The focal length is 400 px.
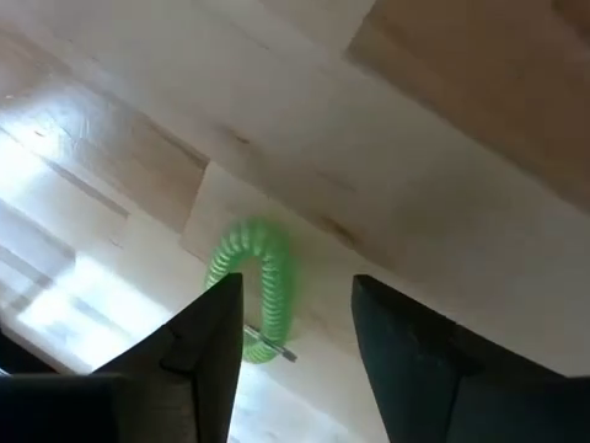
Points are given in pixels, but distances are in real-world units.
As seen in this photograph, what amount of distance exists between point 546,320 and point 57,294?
22.7cm

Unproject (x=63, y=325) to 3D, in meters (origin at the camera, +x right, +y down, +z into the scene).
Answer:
(-0.145, 0.065, 0.240)

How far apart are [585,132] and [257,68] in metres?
0.07

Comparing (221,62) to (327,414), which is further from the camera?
(327,414)

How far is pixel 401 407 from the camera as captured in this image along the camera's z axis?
0.254 ft

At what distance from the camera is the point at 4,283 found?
236 mm

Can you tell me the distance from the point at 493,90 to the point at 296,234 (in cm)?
6.1

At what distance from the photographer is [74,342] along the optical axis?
0.25m

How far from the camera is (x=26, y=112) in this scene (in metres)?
0.13

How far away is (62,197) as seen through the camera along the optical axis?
6.02 inches

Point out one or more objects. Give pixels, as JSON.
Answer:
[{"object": "green spiral coil", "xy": [259, 286]}]

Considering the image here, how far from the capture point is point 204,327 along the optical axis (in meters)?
0.07

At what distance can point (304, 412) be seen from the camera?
0.18m

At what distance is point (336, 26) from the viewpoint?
0.08 meters

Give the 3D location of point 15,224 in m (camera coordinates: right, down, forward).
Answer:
(-0.135, 0.001, 0.183)

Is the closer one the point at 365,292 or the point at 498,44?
the point at 498,44

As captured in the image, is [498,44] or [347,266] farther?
[347,266]

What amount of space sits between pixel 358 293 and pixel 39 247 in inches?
6.54
